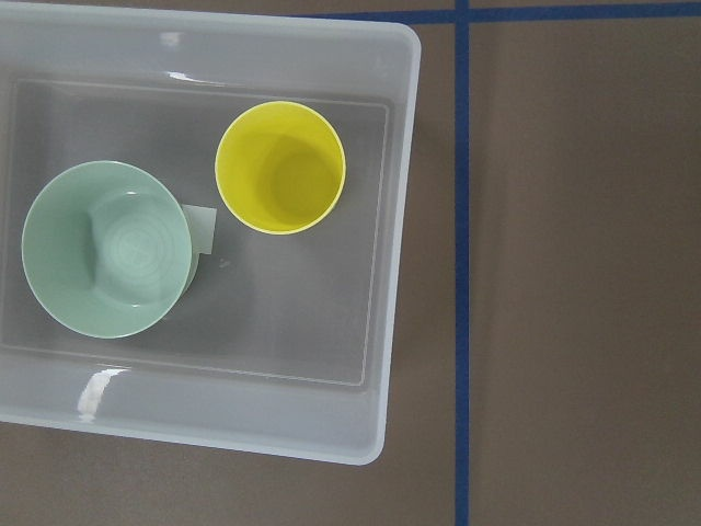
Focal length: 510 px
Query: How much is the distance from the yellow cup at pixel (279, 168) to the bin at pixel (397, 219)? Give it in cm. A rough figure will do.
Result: About 13 cm.
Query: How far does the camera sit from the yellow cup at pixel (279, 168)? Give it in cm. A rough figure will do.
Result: 37 cm, roughly.
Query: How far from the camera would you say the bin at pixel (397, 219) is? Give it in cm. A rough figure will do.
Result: Depth: 28 cm.
